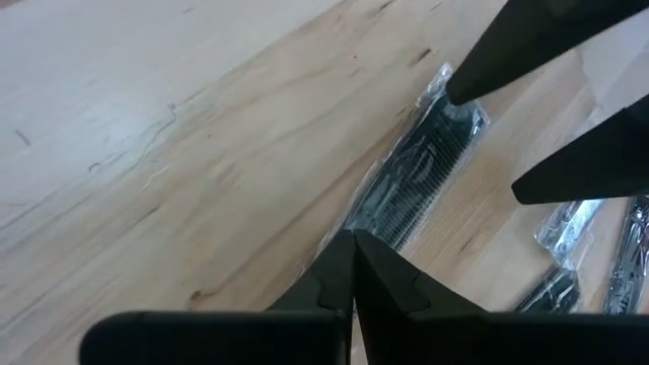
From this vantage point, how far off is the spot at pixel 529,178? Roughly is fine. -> roughly 6 inches
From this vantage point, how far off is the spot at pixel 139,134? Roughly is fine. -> roughly 4 inches
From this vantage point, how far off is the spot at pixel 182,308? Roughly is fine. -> roughly 4 inches
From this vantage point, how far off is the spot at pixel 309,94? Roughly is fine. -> roughly 5 inches
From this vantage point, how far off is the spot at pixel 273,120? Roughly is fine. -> roughly 5 inches
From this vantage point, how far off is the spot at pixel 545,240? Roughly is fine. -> roughly 7 inches
